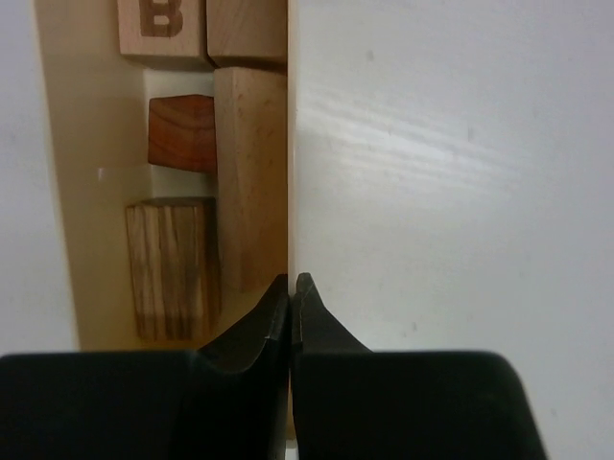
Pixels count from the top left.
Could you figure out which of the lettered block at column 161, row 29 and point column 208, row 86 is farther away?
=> Point column 208, row 86.
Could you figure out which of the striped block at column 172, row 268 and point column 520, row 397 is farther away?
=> The striped block at column 172, row 268.
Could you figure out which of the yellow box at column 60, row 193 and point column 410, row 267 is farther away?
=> Point column 410, row 267.
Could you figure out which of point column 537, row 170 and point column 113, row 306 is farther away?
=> Point column 537, row 170.
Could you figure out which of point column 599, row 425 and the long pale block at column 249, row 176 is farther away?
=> Point column 599, row 425.
